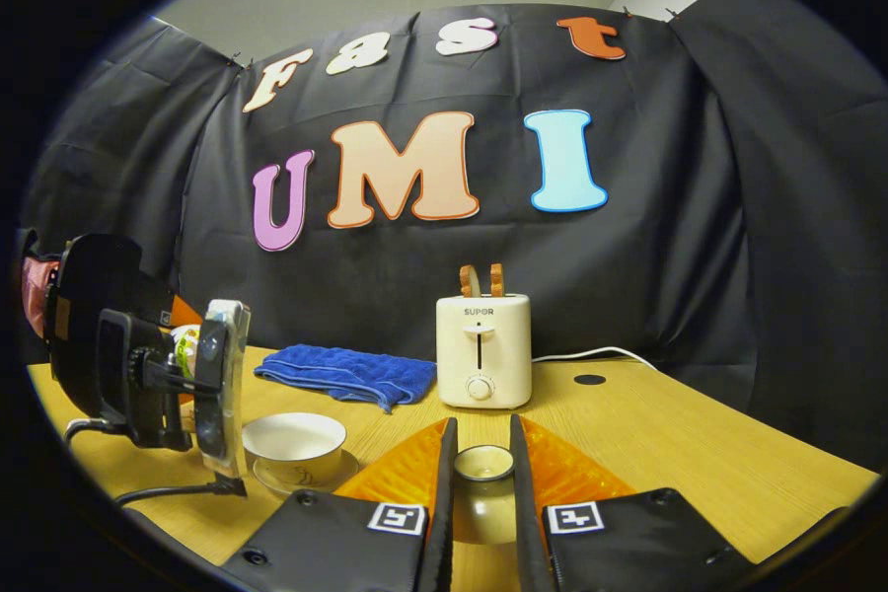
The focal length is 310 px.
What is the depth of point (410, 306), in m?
0.770
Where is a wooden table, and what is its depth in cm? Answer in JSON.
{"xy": [694, 454], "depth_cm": 22.2}
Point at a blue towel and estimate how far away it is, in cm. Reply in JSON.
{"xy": [348, 376], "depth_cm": 46.8}
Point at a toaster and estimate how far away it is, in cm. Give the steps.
Location: (484, 350)
Opposite edges: (435, 340), (531, 336)
Size in pixels = √((531 − 435)² + (340 − 336)²) = 96 px
True size ≈ 13.3 cm
Depth = focal length × true size ÷ size in pixels = 310 × 13.3 ÷ 96 = 42.9 cm
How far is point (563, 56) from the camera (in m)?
0.686
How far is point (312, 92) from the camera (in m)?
0.796
